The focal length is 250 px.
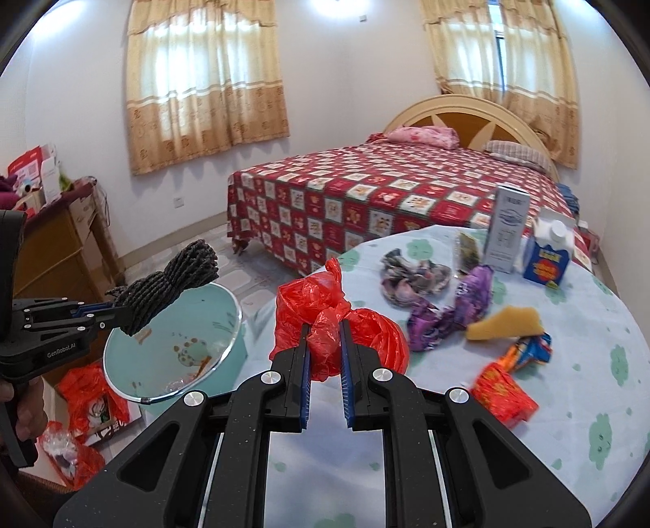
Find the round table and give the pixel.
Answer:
(548,406)

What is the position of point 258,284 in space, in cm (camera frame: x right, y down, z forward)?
(-36.0, 10.3, 139.4)

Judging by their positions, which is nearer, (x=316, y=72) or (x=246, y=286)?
(x=246, y=286)

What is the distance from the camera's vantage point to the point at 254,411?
61 millimetres

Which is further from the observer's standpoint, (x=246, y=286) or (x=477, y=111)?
(x=477, y=111)

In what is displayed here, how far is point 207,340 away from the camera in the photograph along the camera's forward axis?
1.397ft

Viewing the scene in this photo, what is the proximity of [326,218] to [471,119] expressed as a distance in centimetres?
209.7

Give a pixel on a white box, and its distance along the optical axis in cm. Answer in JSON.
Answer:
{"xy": [508, 227], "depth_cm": 29.2}

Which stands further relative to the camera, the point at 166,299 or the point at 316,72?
the point at 316,72

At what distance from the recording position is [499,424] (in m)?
0.05

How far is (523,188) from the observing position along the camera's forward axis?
788 mm

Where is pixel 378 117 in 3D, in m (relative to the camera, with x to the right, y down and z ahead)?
(0.671, -1.756, 2.538)

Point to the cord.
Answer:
(170, 280)

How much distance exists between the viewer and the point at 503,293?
28.0cm

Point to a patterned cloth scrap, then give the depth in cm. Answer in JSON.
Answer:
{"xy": [410, 280], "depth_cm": 29.7}

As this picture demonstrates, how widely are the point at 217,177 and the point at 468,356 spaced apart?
2337 mm

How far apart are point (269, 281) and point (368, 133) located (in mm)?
2339

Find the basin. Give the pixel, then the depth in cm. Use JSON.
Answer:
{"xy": [133, 357], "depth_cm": 30.0}

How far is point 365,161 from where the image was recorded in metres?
1.20

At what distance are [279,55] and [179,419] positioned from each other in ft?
9.52

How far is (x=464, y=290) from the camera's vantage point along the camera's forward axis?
0.25 meters

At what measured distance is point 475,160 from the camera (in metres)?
1.36

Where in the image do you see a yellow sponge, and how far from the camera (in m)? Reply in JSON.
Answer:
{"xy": [504, 323], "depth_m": 0.199}
